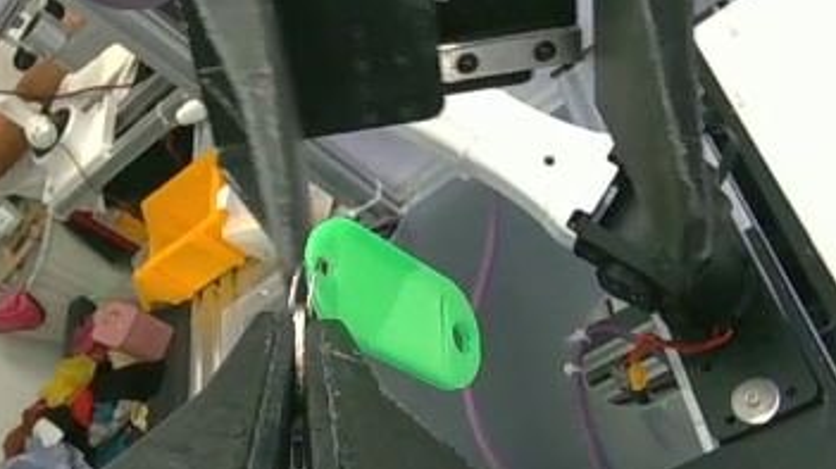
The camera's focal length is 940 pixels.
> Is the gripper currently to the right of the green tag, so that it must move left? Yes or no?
no
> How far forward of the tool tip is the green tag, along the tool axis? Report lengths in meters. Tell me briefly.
About 0.013 m along the axis.
